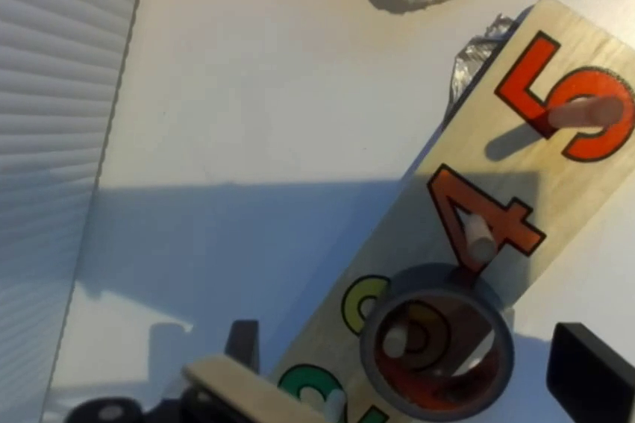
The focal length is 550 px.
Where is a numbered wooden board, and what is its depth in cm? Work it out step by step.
Pixel: (527, 174)
Opposite edges: (410, 177), (536, 277)
Size in the image = sqrt((536 - 410)^2 + (277 - 177)^2) = 161 px
True size: about 5.3 cm
Distance = focal length * true size / size in the image = 550 * 5.3 / 161 = 18.1 cm
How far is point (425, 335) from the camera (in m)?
0.194
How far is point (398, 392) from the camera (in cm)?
18.0
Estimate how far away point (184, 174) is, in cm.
21.9
